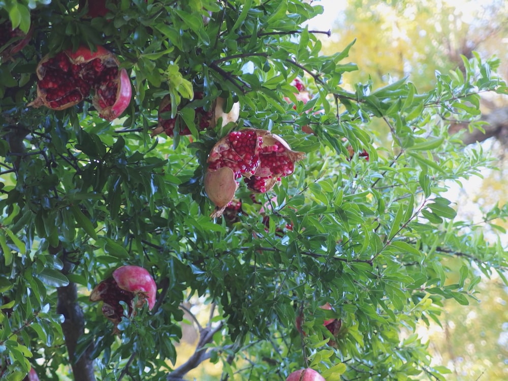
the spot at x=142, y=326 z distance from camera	114 cm
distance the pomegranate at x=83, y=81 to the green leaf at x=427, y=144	42 cm
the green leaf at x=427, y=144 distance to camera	87 cm
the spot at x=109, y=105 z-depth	95 cm
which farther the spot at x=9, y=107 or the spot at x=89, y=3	The spot at x=9, y=107
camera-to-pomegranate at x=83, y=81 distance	94 cm
